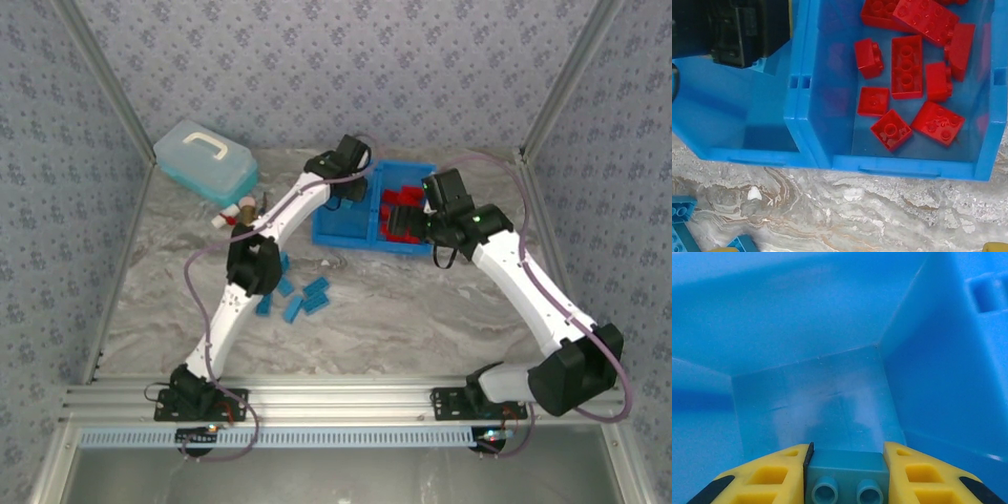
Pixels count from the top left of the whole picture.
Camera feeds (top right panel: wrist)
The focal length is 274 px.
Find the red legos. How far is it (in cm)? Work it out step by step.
Location: (906, 66)
Edge pixels: (907, 36), (907, 98)
Apparent size = 98 - 36 = 62 px
Actual size: about 6.6 cm
Depth = focal length * actual size / apparent size = 274 * 6.6 / 62 = 29.2 cm
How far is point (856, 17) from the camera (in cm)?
30.6
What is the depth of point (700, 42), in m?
0.193
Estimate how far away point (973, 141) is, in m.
0.244
